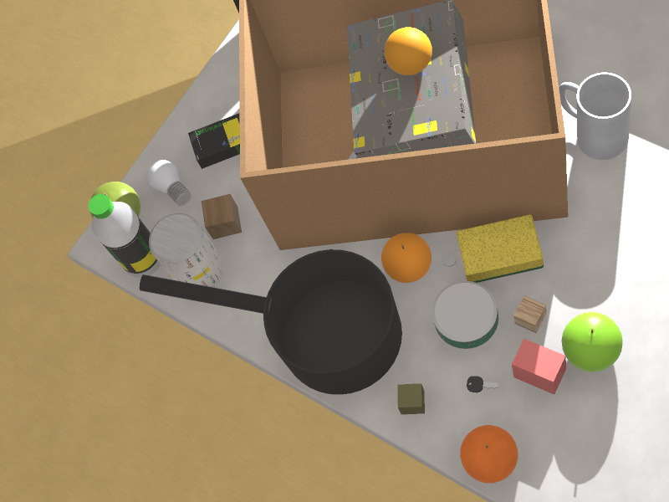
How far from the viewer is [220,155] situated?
177.4 cm

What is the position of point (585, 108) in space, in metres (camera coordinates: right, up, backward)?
(0.343, 0.195, -1.665)

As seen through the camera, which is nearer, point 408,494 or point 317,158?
point 317,158

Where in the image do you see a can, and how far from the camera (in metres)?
[185,250], 1.614 metres

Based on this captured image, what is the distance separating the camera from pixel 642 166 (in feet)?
5.449

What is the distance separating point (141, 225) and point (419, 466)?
2.598 feet

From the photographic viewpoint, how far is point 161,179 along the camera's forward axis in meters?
1.750

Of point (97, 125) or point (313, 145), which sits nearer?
point (313, 145)

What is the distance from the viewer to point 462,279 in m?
1.642

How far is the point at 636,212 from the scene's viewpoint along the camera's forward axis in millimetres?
1635

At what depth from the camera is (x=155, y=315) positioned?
241.1cm

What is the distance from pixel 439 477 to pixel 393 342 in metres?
0.675

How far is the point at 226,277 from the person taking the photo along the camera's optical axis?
1710mm

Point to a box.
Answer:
(416, 98)

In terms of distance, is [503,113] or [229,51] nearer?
[503,113]

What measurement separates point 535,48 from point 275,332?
56.7cm

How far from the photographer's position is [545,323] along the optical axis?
1.595 m

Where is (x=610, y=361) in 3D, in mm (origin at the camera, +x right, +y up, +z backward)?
(343, -138, -1514)

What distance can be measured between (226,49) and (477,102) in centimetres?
40.3
